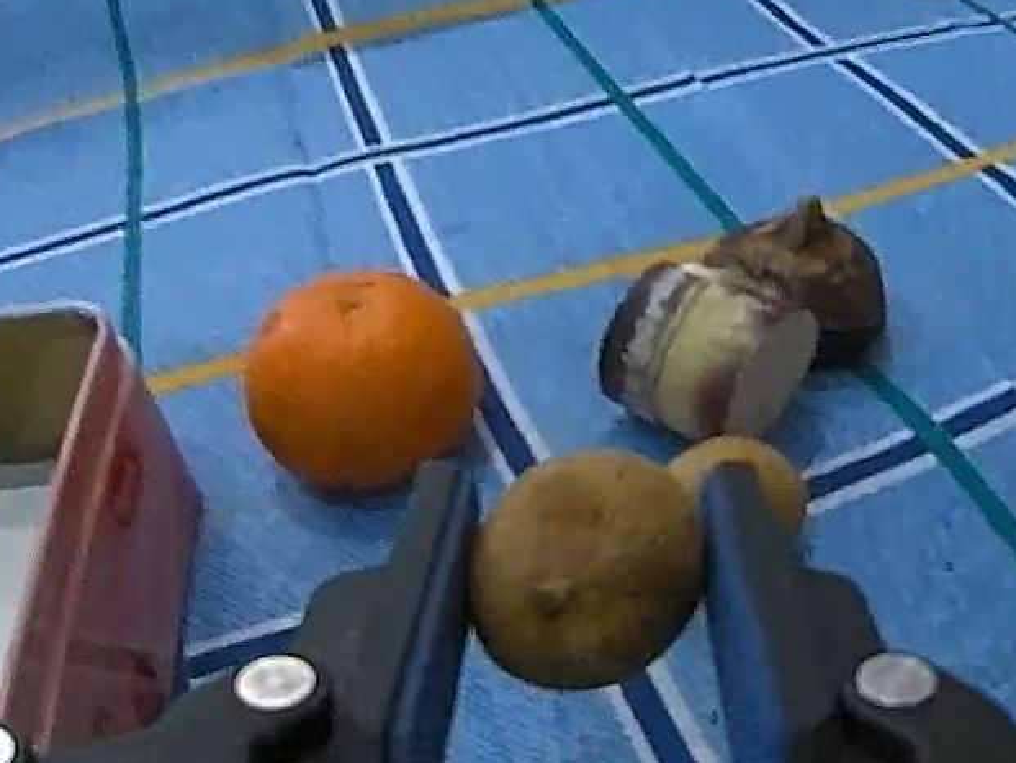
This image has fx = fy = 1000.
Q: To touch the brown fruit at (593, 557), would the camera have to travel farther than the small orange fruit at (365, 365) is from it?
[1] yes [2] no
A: [2] no
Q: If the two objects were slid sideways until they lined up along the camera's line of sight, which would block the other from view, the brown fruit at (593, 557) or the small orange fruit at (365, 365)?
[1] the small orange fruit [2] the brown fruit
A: [2] the brown fruit
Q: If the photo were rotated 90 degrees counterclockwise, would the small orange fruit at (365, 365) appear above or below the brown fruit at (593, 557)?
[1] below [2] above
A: [1] below
